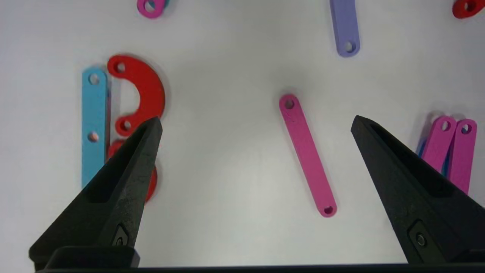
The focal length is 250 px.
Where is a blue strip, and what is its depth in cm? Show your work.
Position in the image: (93, 124)
Endpoints: (81, 127), (106, 127)
Size in the image = 106 - 81 = 25 px
True size ≈ 2.1 cm
Depth = focal length × true size / size in the image = 250 × 2.1 / 25 = 21.0 cm
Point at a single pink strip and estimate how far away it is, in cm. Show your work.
Position in the image: (307, 155)
Endpoints: (298, 159), (317, 152)
Size in the image = √((317 - 298)² + (159 - 152)²) = 20 px
True size ≈ 1.9 cm
Depth = focal length × true size / size in the image = 250 × 1.9 / 20 = 23.8 cm
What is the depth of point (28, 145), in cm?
22.8
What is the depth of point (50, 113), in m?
0.22
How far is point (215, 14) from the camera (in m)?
0.21
